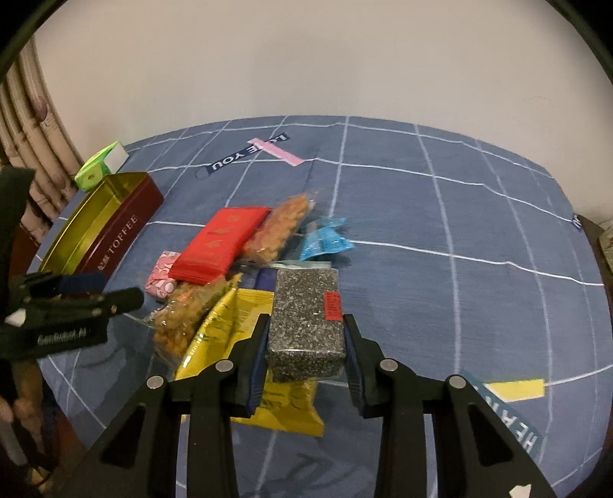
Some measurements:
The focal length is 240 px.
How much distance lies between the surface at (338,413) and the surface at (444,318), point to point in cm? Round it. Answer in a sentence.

The surface at (444,318) lies at a distance from the surface at (338,413) of about 11 cm.

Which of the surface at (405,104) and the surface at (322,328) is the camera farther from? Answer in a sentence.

Of the surface at (405,104) and the surface at (322,328), the camera is farther from the surface at (405,104).

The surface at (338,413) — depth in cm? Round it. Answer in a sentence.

From the viewpoint of this photo, the surface at (338,413) is 14 cm away.

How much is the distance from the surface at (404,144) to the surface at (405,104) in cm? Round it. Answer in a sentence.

The distance from the surface at (404,144) to the surface at (405,104) is 11 cm.

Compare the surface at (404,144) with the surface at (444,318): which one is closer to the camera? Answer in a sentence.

Weighing the surface at (404,144) against the surface at (444,318) for camera distance, the nearer is the surface at (444,318).

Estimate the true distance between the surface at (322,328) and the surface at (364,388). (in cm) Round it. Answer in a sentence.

distance from the surface at (322,328) to the surface at (364,388) is roughly 4 cm

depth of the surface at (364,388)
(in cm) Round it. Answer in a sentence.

The camera is separated from the surface at (364,388) by 7 cm.

